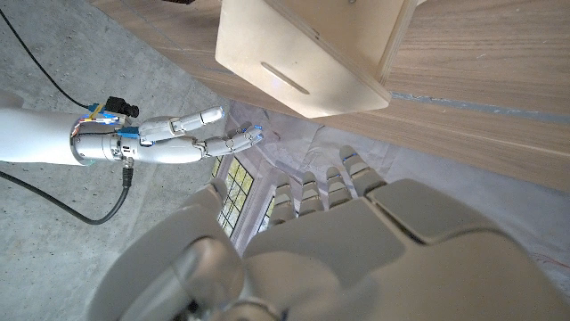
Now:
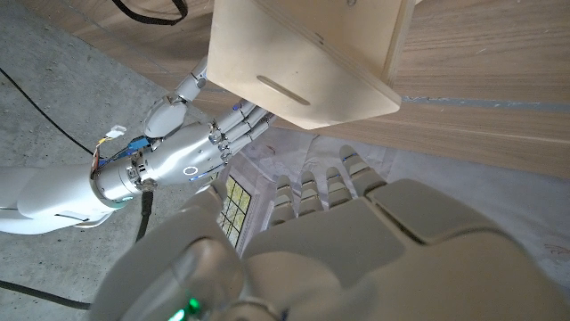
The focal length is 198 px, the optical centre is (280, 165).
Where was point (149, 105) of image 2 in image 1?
[161, 81]
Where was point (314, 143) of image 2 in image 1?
[319, 133]
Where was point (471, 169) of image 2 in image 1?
[471, 174]
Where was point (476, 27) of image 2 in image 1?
[476, 31]
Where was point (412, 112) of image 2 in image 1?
[415, 111]
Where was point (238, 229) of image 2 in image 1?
[239, 209]
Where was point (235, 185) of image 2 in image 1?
[239, 167]
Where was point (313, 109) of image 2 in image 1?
[312, 98]
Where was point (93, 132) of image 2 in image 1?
hidden
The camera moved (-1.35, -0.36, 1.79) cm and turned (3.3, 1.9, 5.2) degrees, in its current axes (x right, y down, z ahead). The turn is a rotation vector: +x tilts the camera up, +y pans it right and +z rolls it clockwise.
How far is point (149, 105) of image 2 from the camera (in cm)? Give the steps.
Same point in image 1: (161, 81)
Lens distortion: small, but non-square pixels can throw off triangulation
Depth ~ 80.6 cm
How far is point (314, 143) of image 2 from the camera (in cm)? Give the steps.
Same point in image 1: (319, 133)
Lens distortion: small
Without the rotation = (319, 133) rotated by (-3.3, -1.9, -5.2) degrees = (309, 142)
Shift in x = 309 - 314 = -5 px, too small to triangulate
Depth ~ 71.2 cm
